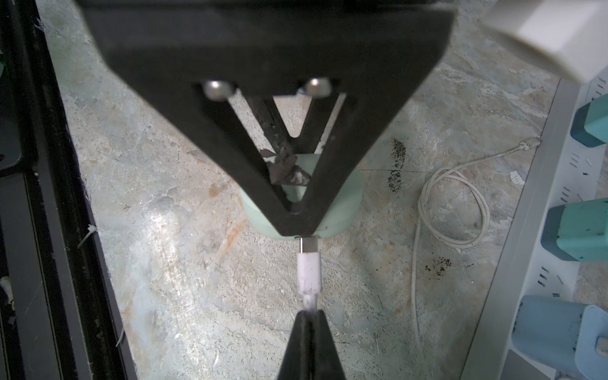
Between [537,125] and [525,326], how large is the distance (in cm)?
23.4

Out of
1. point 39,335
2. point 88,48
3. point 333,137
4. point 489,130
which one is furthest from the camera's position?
point 489,130

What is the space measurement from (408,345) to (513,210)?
17.7 centimetres

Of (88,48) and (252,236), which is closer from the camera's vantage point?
(252,236)

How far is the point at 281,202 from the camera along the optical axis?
3.25 inches

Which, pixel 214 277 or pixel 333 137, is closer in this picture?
pixel 333 137

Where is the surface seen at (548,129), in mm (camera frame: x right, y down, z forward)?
(291, -67, 269)

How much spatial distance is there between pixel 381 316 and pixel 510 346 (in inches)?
3.74

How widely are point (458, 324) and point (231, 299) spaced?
20.2 cm

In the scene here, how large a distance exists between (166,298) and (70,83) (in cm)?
21.4

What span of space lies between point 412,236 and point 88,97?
336 millimetres

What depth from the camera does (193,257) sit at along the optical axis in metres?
0.20

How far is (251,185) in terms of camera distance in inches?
2.96

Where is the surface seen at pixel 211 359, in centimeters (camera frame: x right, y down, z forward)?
(-7.2, 12.2, 17.7)

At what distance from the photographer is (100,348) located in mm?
172

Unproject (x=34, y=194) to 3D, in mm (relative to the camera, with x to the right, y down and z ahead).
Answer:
(-224, 4, 192)

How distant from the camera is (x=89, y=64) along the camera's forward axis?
231 millimetres

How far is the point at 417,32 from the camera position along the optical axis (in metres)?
0.04

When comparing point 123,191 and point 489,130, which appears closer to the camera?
point 123,191

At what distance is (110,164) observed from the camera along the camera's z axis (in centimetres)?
20.8

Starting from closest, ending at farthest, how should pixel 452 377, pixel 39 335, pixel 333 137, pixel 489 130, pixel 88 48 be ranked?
pixel 333 137
pixel 39 335
pixel 452 377
pixel 88 48
pixel 489 130

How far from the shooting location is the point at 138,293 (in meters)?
0.18

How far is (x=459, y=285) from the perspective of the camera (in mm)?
214
